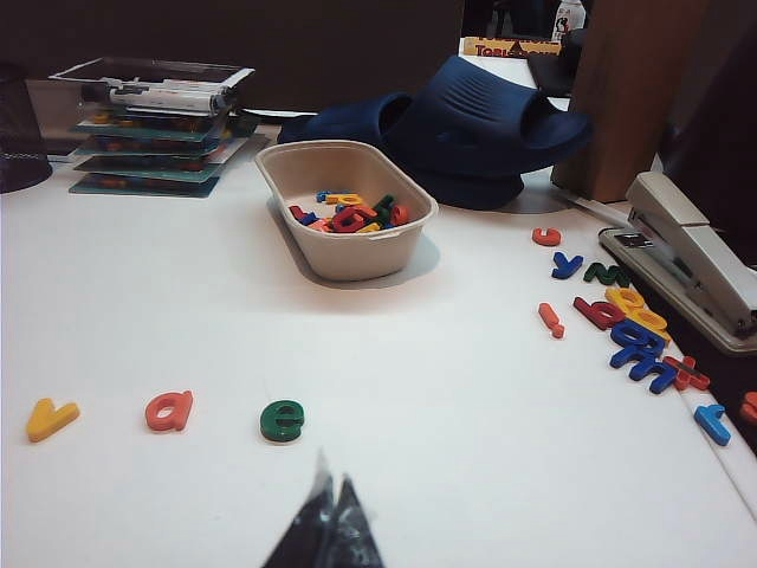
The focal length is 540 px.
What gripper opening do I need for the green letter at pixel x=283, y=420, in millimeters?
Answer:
About 23mm
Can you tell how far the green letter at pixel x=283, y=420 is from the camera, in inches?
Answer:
About 11.0in
